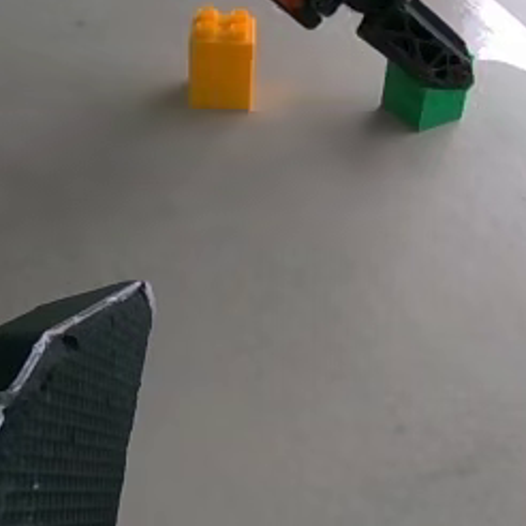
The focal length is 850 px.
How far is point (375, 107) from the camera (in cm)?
43.5
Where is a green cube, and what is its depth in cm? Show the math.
Location: (420, 105)
Edge pixels: (385, 90), (461, 117)
Size in the image = sqrt((461 - 385)^2 + (117 - 90)^2) = 81 px
True size ≈ 4.1 cm
Depth = focal length * true size / size in the image = 850 * 4.1 / 81 = 43.0 cm
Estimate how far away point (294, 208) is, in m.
0.361
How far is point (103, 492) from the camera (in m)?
0.085
